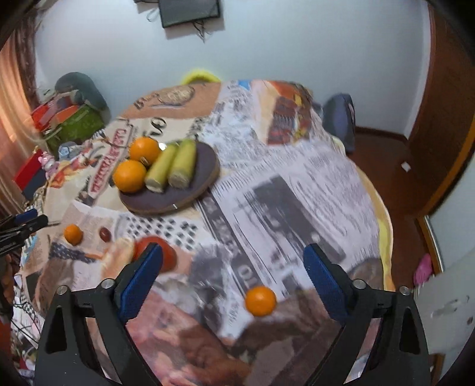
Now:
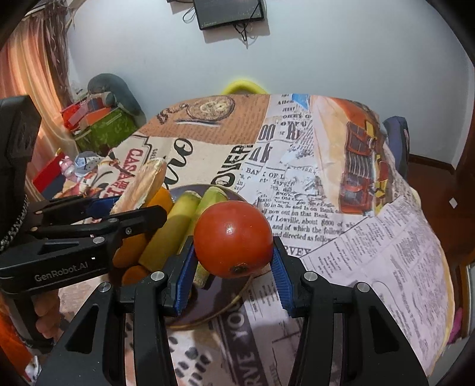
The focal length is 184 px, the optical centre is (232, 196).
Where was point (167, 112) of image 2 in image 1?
[142, 100]
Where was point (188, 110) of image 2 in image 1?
[159, 98]
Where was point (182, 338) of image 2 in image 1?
[176, 217]
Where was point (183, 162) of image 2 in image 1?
[160, 133]
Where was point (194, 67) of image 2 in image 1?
[155, 62]
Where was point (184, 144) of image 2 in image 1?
[159, 121]
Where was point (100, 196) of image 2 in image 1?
[99, 163]
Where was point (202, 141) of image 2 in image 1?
[172, 118]
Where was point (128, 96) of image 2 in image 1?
[95, 93]
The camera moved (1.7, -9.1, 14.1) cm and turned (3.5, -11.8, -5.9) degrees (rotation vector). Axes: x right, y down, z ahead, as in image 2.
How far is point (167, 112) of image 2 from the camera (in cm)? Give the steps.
Same point in image 1: (142, 100)
Lens distortion: too large to triangulate
Estimated depth ≈ 46.1 cm
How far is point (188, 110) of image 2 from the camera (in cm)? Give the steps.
Same point in image 1: (159, 98)
Lens distortion: too large to triangulate
Estimated depth ≈ 45.2 cm
